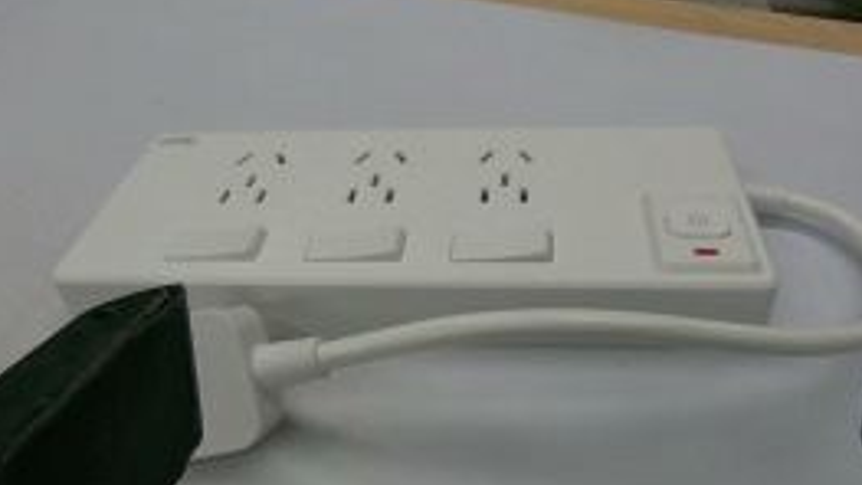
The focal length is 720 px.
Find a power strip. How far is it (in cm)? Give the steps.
Position in the image: (352, 231)
Edge pixels: (79, 238), (751, 226)
Span in pixels = √((751 - 79)² + (238 - 226)²) = 672 px
Actual span ≈ 20.9 cm
Distance = focal length · actual span / span in pixels = 720 · 20.9 / 672 = 22.4 cm
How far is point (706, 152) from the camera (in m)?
0.243
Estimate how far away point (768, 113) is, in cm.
30.8
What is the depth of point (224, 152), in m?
0.262
